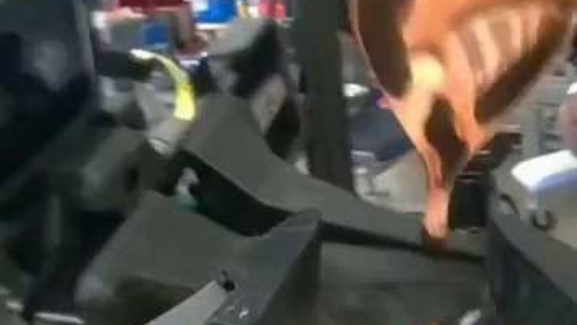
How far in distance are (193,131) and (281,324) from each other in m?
0.085

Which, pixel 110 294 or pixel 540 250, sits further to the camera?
pixel 110 294

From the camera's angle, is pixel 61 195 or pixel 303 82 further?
pixel 303 82

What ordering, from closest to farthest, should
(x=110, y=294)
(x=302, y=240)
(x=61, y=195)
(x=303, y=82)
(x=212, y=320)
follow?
1. (x=212, y=320)
2. (x=302, y=240)
3. (x=110, y=294)
4. (x=61, y=195)
5. (x=303, y=82)

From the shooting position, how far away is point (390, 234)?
0.121 meters

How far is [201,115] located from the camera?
5.93 inches

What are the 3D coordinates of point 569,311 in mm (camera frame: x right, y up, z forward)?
(40, -21, 70)

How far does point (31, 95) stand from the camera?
0.426 feet

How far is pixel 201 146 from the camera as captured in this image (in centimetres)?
14.1

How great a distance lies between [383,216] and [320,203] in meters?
0.016

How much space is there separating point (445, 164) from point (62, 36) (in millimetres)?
94

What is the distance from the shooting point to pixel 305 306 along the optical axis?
8.4 centimetres

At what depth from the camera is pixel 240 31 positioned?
194 millimetres

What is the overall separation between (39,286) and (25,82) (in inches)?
1.78

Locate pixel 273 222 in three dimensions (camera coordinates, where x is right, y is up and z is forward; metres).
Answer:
(-0.003, -0.015, 0.133)

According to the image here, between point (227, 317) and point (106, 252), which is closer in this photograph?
point (227, 317)

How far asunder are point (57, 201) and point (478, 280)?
0.328ft

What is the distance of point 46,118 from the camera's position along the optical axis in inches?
5.35

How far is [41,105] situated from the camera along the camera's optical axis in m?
0.133

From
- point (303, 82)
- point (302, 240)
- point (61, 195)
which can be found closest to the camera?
point (302, 240)

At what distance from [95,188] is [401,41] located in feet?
0.257

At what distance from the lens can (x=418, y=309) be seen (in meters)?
0.118

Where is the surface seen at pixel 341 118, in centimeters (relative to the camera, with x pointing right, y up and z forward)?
(4.3, 3.5, 41.9)
